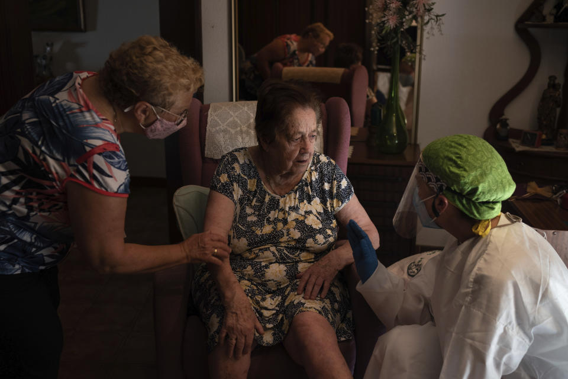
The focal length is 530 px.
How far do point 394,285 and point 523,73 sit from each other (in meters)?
1.80

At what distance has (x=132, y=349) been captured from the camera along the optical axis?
240 cm

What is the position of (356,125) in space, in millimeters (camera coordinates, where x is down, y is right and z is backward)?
(-353, 398, -2895)

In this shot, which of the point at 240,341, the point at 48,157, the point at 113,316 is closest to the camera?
the point at 48,157

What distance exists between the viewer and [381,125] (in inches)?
107

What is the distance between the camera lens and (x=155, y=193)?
4777mm

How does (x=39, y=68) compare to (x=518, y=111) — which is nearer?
(x=518, y=111)

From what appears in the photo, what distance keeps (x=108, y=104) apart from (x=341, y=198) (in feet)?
2.88

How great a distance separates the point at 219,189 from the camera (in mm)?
1796

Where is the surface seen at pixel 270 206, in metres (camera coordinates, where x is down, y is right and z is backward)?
(0.06, -0.05, -1.82)

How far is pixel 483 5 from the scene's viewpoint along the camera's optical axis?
2764 millimetres

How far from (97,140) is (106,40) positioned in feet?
12.2

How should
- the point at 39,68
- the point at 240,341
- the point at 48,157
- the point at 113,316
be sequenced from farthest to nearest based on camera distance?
1. the point at 39,68
2. the point at 113,316
3. the point at 240,341
4. the point at 48,157

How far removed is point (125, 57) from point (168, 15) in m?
1.63

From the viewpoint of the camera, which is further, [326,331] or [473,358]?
[326,331]

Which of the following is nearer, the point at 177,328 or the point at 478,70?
the point at 177,328

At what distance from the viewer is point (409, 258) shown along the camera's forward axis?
196cm

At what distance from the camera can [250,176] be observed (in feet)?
6.02

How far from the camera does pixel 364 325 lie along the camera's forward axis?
166 centimetres

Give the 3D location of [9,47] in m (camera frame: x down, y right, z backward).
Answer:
(-0.56, -1.09, -2.08)

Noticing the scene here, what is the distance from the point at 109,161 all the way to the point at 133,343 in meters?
1.50

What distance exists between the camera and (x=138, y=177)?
4.95m

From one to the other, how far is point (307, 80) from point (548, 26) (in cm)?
124
